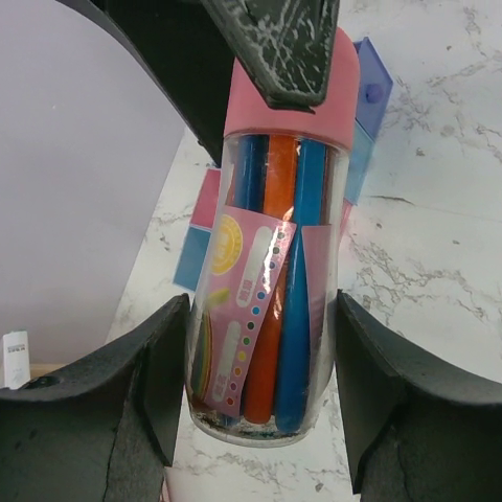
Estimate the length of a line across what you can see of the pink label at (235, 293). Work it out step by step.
True size ≈ 5.8 cm
Edges: (204, 400), (260, 213)
Apparent size = √((260 − 204)² + (400 − 213)²) = 195 px
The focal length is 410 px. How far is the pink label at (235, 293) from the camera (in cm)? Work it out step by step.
Distance from the camera = focal length × true size ÷ apparent size = 410 × 5.8 ÷ 195 = 12.2 cm
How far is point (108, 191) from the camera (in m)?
0.607
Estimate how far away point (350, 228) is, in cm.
44.8
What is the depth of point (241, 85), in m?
0.123
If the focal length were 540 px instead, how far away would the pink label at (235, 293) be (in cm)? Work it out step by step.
Distance from the camera = focal length × true size ÷ apparent size = 540 × 5.8 ÷ 195 = 16.1 cm
